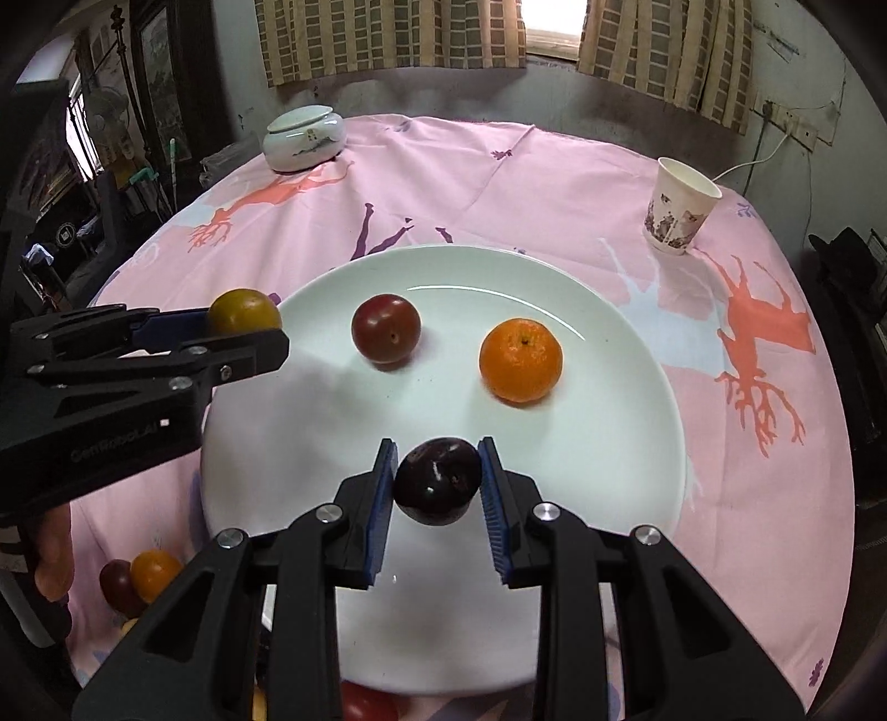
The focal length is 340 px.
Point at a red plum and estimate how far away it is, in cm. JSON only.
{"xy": [386, 328], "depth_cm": 18.3}
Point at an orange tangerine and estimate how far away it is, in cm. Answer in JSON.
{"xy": [520, 360], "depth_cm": 16.8}
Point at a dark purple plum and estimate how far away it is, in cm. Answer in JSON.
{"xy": [438, 480], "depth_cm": 10.4}
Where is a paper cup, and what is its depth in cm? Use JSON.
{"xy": [681, 206], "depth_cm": 22.8}
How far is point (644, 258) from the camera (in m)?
0.265
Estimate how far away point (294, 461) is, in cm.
17.2
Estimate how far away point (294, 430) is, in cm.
18.2
